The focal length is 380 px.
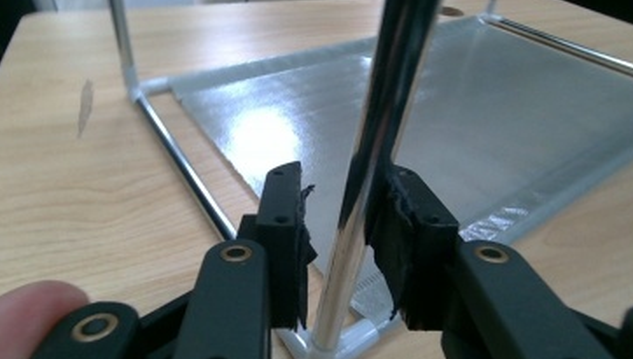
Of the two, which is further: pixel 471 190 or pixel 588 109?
pixel 588 109

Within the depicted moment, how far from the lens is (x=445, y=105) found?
341mm

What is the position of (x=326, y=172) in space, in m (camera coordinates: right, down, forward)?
(0.006, -0.005, 0.256)

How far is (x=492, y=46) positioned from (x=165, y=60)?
0.38 metres

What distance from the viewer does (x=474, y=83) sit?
15.07 inches

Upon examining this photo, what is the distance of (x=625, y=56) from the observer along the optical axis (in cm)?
47.4

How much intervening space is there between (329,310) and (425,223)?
54 millimetres

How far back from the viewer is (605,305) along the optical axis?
19.3 centimetres

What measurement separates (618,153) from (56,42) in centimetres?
52.1

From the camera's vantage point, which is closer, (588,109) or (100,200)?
(100,200)

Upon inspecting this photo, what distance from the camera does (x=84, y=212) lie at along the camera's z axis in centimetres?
20.8

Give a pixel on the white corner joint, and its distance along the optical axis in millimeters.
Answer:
[333,354], 138 millimeters

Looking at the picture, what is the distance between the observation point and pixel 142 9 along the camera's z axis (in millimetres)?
475

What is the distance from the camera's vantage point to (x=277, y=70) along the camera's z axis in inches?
14.42

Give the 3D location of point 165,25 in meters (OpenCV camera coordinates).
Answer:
(-0.177, -0.180, 0.438)

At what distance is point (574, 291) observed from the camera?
0.20 m

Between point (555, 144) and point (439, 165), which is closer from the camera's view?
point (439, 165)

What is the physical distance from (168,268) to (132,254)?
0.072ft
